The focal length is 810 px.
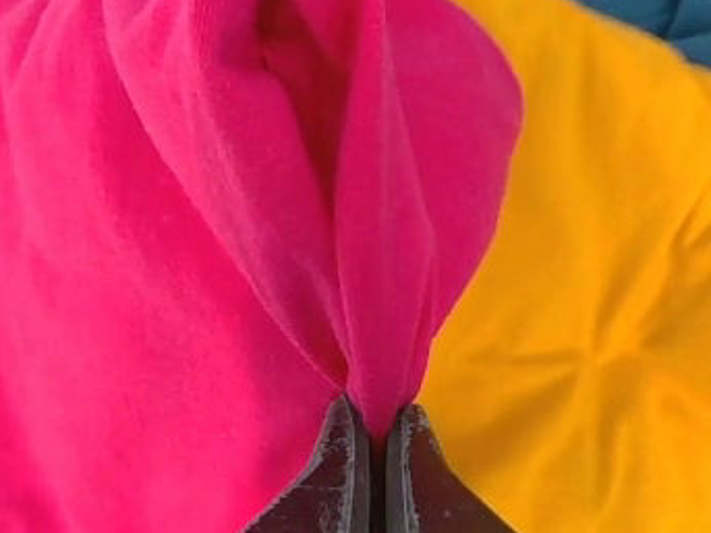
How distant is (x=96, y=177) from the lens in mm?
176

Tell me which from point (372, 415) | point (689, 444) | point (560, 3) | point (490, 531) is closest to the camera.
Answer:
point (490, 531)

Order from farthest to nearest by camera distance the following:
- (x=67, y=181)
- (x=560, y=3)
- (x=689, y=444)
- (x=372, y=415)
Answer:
(x=689, y=444) > (x=560, y=3) > (x=67, y=181) > (x=372, y=415)

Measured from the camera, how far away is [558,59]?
0.260 metres

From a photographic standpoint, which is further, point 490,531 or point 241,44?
point 241,44

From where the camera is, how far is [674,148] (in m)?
0.281

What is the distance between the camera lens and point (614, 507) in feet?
0.960

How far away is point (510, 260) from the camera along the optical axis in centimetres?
27.8

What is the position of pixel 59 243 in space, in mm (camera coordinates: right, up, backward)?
(-70, 5, -195)

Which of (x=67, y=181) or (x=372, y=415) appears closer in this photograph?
(x=372, y=415)

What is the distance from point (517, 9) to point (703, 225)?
106 mm

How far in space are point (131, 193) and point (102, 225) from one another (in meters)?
0.014

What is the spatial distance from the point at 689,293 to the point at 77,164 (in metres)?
0.220

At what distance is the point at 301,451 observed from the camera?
0.483 feet

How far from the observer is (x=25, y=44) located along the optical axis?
200mm

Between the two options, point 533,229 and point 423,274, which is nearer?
point 423,274

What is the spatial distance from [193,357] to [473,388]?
140 millimetres

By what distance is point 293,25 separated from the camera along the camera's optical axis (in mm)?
134

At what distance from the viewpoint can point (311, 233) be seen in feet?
0.440

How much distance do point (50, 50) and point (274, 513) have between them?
0.433 ft

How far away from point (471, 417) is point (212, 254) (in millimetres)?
150

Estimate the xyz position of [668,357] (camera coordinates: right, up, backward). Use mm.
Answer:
(121, -35, -306)

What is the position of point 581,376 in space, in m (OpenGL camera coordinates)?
(0.086, -0.042, -0.302)
